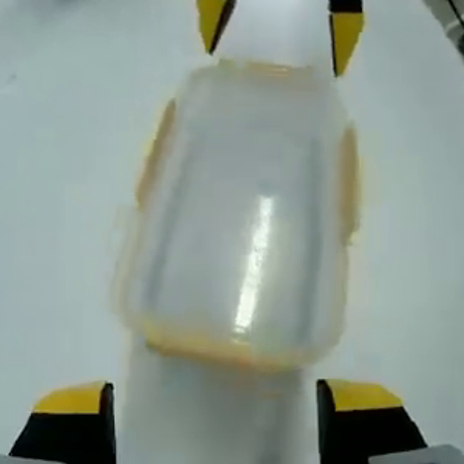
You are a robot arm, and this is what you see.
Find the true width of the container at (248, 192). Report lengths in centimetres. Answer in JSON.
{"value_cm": 16.6}
